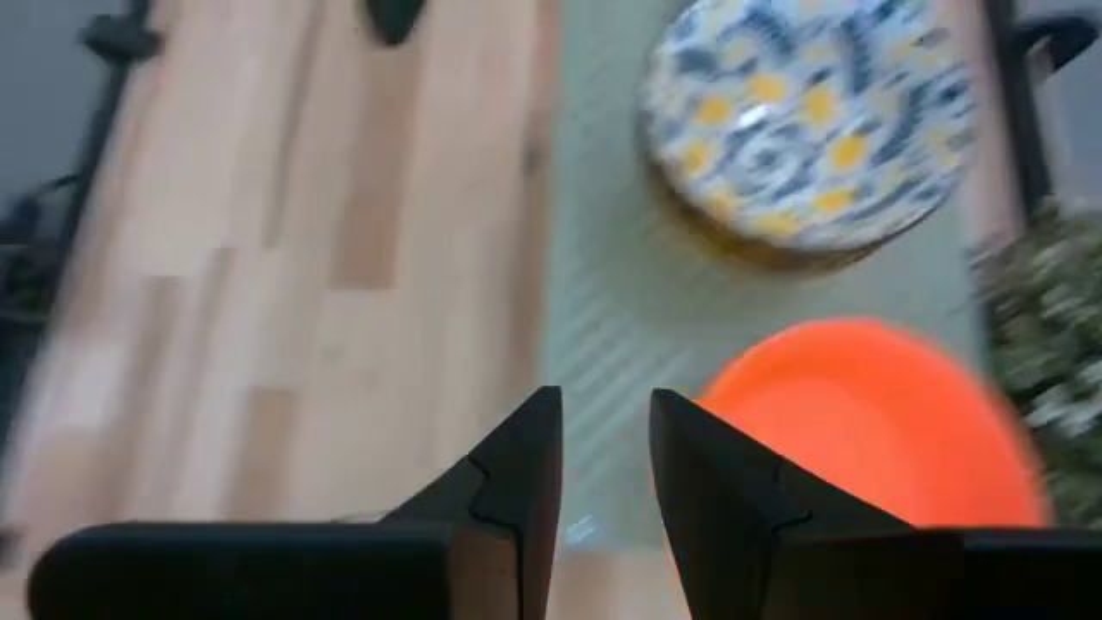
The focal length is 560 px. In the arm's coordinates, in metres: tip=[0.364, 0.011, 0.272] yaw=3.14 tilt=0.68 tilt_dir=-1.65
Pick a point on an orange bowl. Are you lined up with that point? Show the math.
Orange bowl: at (844, 393)
Going straight down, the gripper lands at: (545, 470)
Gap right in the image ~ 0.108 m
Gap up in the image ~ 0.021 m
Image right, in the arm's axes = (cos(yaw), sin(yaw)) = (cos(3.14), sin(3.14)) = (-1.000, 0.002)
Image up, in the arm's axes = (-sin(yaw), cos(yaw)) = (-0.002, -1.000)
Move = gap right * image right + gap up * image up = 0.108 * (-1.000, 0.002) + 0.021 * (-0.002, -1.000) = (-0.108, -0.021) m
Goal = tip + move = (0.364, 0.011) + (-0.108, -0.021) = (0.256, -0.010) m
Length of the move = sqrt((-0.108)**2 + (-0.021)**2) = 0.110 m
Lined up (within 0.02 m)? 0.110 >= 0.02, so no
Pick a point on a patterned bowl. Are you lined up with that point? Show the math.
Patterned bowl: at (810, 111)
Going straight down, the gripper lands at: (545, 470)
Gap right in the image ~ 0.113 m
Gap up in the image ~ 0.150 m
Image right, in the arm's axes = (cos(yaw), sin(yaw)) = (cos(3.14), sin(3.14)) = (-1.000, 0.002)
Image up, in the arm's axes = (-sin(yaw), cos(yaw)) = (-0.002, -1.000)
Move = gap right * image right + gap up * image up = 0.113 * (-1.000, 0.002) + 0.150 * (-0.002, -1.000) = (-0.113, -0.150) m
Goal = tip + move = (0.364, 0.011) + (-0.113, -0.150) = (0.251, -0.139) m
Length of the move = sqrt((-0.113)**2 + (-0.150)**2) = 0.188 m
Lined up (within 0.02 m)? 0.188 >= 0.02, so no
